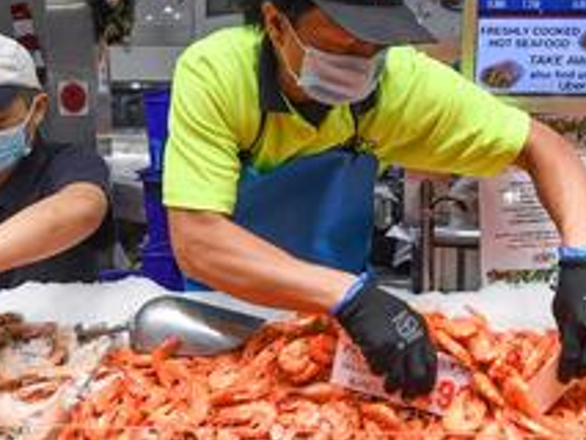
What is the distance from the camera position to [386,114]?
2146mm

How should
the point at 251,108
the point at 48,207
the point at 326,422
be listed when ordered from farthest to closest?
the point at 48,207 > the point at 251,108 > the point at 326,422

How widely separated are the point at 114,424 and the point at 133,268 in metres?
4.29

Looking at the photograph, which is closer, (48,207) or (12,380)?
(12,380)

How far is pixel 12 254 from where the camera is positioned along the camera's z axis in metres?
2.25

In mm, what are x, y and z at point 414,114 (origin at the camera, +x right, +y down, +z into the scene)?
(256, -222, 2144)

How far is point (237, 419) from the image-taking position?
5.55 ft

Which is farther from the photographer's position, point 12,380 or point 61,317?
point 61,317

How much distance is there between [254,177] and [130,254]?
4.35 m

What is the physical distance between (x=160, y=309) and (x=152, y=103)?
92.4 inches

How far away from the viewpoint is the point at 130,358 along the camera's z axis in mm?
1975

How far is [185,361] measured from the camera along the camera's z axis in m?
1.95

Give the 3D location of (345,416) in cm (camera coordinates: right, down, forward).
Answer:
(9, 33, 170)

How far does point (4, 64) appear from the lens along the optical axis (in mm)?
2703

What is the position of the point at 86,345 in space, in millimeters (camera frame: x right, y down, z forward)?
(-421, 257, 2099)

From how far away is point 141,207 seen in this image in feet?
17.7

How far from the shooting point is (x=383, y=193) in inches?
232

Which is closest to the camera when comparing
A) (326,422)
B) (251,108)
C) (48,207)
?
(326,422)

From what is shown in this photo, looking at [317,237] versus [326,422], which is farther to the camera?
[317,237]

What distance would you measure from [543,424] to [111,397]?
75 cm

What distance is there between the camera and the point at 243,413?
1701 millimetres

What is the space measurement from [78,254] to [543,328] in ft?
5.47

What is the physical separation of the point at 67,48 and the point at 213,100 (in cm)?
315
